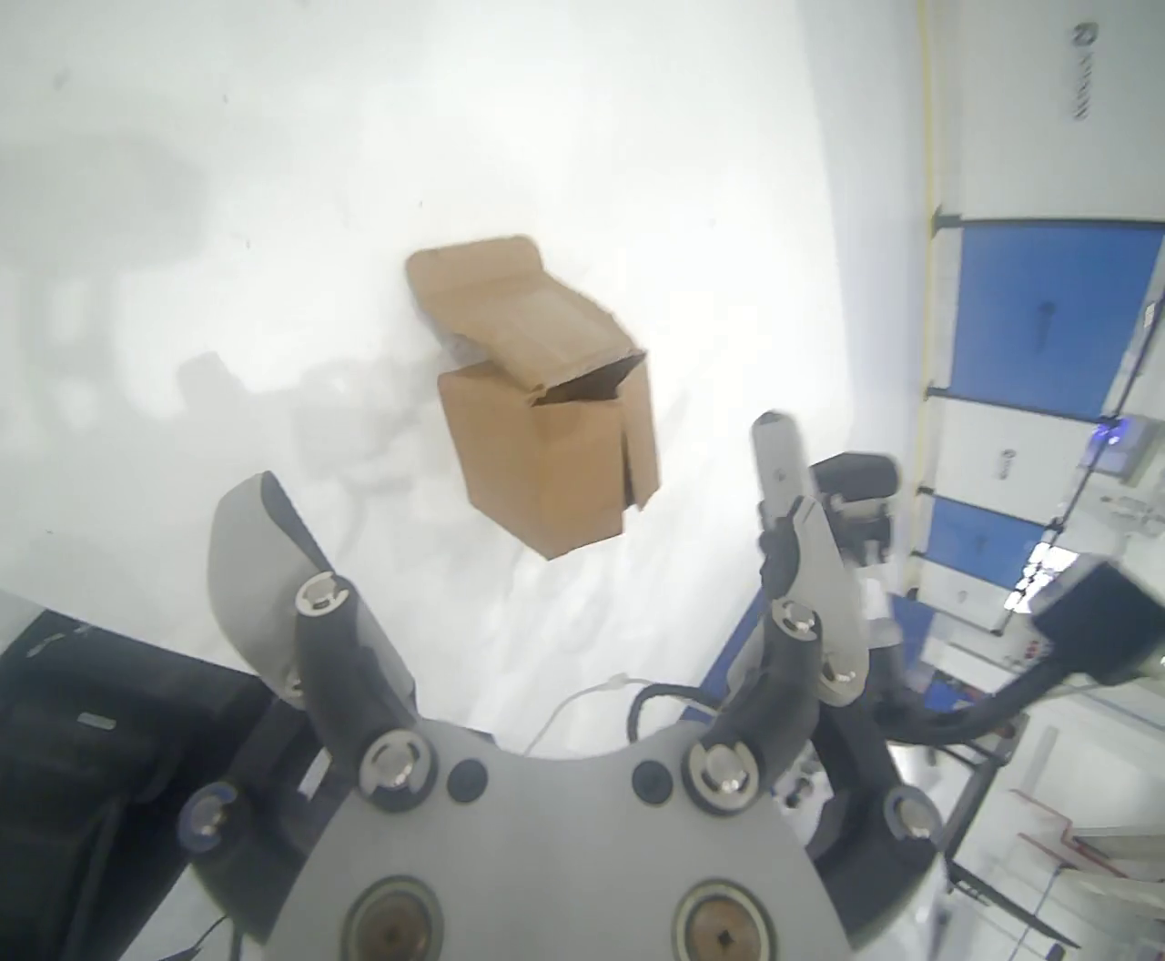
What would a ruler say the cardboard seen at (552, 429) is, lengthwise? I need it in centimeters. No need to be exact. 16 centimeters
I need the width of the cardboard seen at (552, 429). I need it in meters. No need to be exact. 0.10 meters
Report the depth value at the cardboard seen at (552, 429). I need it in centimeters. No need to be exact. 18 centimeters
